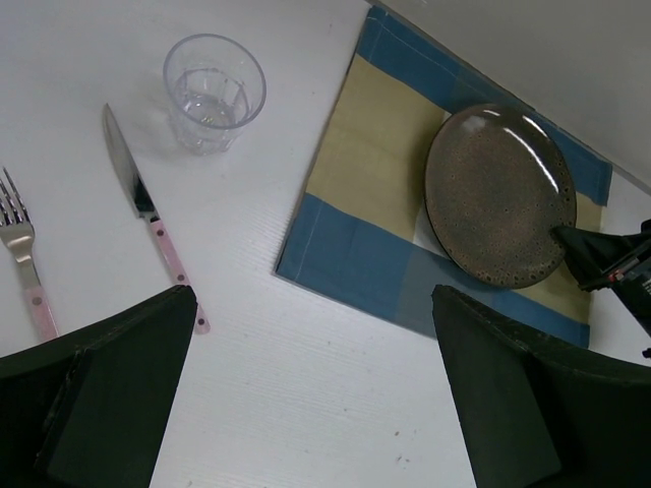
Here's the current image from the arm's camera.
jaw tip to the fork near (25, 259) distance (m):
0.31
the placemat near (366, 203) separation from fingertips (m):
0.32
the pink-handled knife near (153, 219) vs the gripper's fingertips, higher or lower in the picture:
higher
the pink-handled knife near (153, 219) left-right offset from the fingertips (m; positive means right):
-0.16
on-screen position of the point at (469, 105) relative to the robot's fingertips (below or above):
above
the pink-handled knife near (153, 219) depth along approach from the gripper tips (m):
0.18
